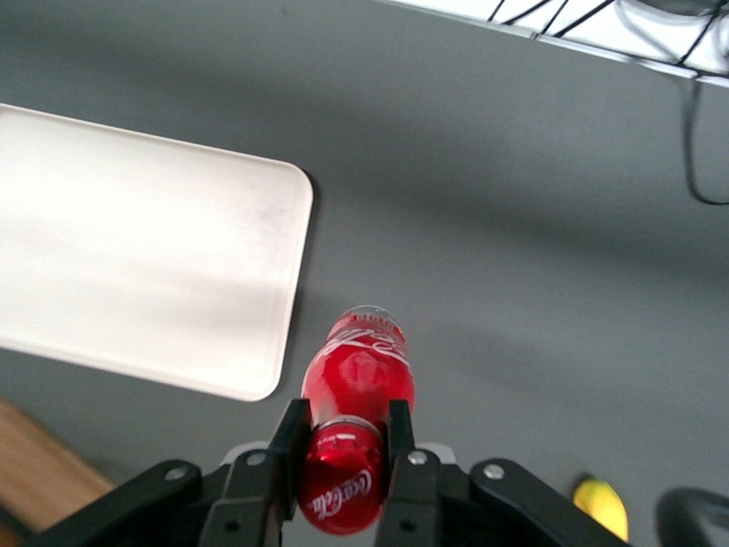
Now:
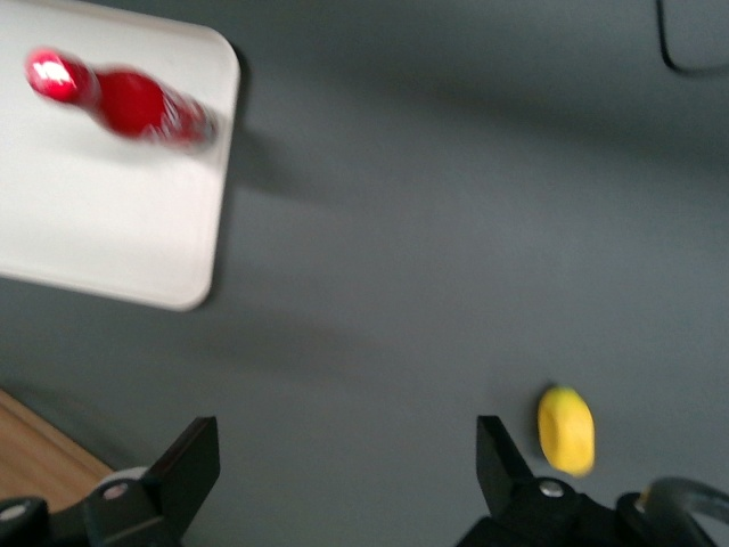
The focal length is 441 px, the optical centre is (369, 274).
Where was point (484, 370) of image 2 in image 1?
[524, 461]
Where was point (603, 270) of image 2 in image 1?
[634, 375]
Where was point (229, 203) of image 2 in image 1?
[299, 309]
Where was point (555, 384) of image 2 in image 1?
[590, 476]
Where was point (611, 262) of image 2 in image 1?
[642, 368]
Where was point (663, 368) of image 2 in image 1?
[691, 464]
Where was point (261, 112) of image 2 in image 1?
[331, 232]
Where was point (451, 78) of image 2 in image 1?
[500, 206]
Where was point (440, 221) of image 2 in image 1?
[487, 330]
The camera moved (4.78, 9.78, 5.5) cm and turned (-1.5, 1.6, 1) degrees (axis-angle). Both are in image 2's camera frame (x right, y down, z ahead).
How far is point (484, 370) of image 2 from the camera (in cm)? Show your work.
Same point in image 1: (524, 461)
Lens distortion: small
Without the rotation = (524, 461) rotated by (1.5, -1.6, -1) degrees = (512, 443)
Disparity in y = 443 - 370 = 73 px
Pixels from centre = 443 - 274 = 169 px
Depth = (focal length × move down - pixels from centre × move ahead) / disparity = (441 × 9.78 - 169 × 5.5) / 73 = (4312.98 - 929.5) / 73 = 3383.48 / 73 = 46.3 cm
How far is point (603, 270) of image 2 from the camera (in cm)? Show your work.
Same point in image 1: (634, 375)
Lens distortion: small
Without the rotation = (634, 375) rotated by (1.5, -1.6, -1) degrees = (618, 357)
Disparity in y = 357 - 270 = 87 px
Pixels from centre = 357 - 274 = 83 px
Depth = (focal length × move down - pixels from centre × move ahead) / disparity = (441 × 9.78 - 83 × 5.5) / 87 = (4312.98 - 456.5) / 87 = 3856.48 / 87 = 44.3 cm
